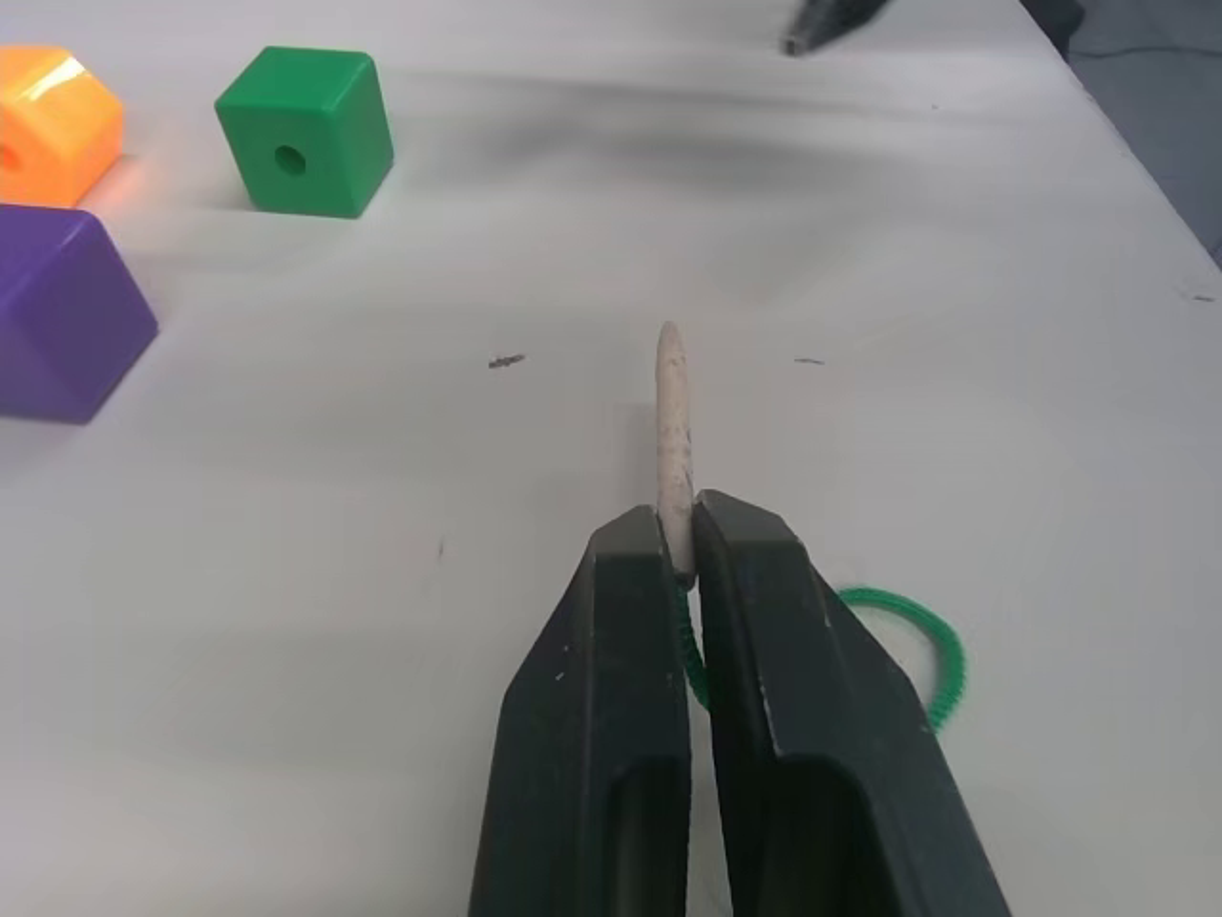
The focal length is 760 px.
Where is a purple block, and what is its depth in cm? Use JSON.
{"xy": [79, 323], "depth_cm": 13.8}
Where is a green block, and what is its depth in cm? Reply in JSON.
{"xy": [302, 113], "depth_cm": 16.5}
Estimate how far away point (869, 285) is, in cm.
17.1
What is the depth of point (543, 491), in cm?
13.2
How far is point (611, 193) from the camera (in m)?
0.195
